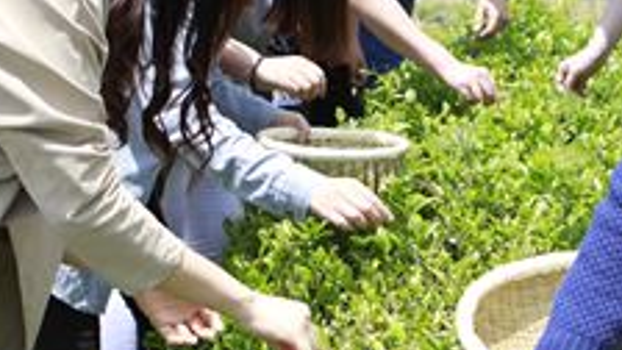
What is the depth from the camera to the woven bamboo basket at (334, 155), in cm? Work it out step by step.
Edges: (266, 129), (396, 172)
Physical span parallel to the image plane: about 26.8 cm
Apparent span = sqrt((396 - 266)^2 + (172 - 129)^2) = 137 px
Focal length: about 1460 px
Distance = focal length * physical span / apparent span = 1460 * 26.8 / 137 = 285.6 cm
